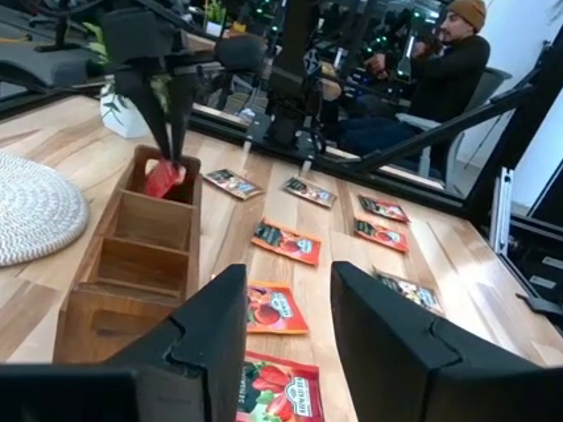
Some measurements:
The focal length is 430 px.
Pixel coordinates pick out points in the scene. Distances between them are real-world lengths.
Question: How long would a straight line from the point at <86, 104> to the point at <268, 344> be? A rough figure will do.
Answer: around 55 cm

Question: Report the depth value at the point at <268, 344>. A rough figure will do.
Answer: around 33 cm

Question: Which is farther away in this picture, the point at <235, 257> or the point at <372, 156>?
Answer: the point at <372, 156>

